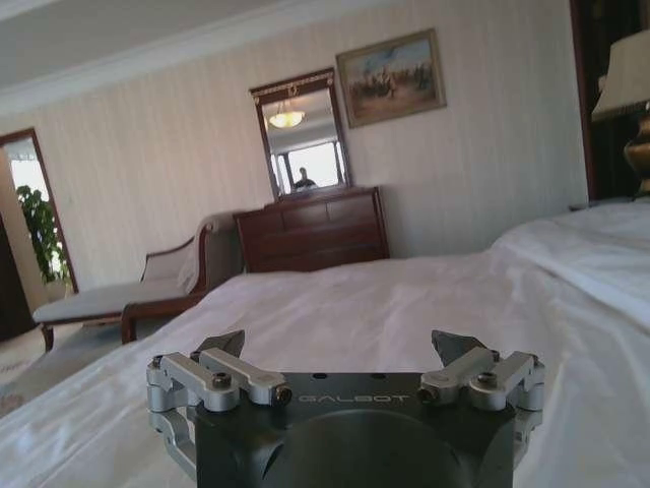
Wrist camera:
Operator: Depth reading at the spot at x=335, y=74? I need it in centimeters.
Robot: It's 317 cm away.
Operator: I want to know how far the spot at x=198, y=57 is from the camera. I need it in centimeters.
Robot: Maybe 337 cm.
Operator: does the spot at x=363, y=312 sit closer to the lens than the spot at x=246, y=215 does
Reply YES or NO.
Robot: YES
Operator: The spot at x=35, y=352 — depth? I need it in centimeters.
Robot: 340 cm, roughly.
